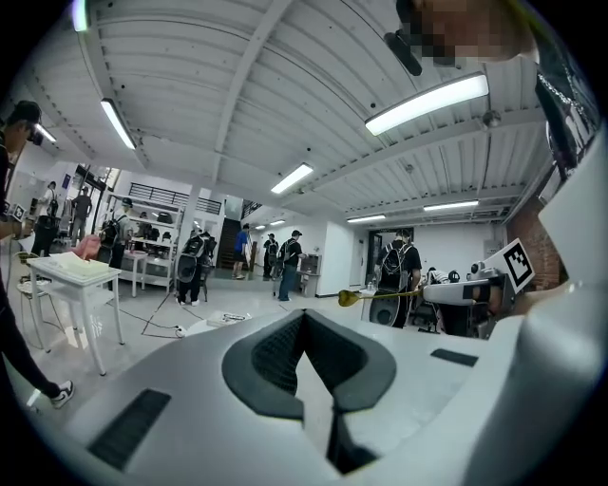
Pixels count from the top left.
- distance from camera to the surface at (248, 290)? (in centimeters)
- 389.7 centimeters
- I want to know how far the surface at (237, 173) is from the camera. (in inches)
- 120.5 inches
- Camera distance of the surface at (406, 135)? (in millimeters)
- 1418 millimeters
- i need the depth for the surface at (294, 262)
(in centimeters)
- 332.4 centimeters
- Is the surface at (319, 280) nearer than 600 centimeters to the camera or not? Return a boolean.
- true
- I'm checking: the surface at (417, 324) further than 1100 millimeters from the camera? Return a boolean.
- true
